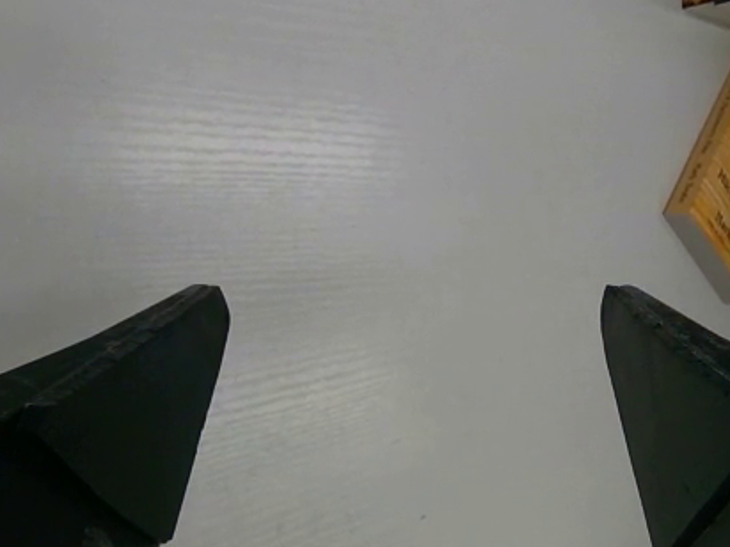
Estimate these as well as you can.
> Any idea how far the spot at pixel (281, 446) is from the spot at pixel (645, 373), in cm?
Approximately 19.9 cm
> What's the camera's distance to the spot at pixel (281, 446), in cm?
Approximately 29.3 cm
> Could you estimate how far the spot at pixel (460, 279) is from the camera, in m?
Approximately 0.339 m
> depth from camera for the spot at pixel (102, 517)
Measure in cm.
Approximately 10.4 cm
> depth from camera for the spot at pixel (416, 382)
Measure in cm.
Approximately 32.9 cm
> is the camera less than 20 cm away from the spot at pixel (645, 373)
Yes
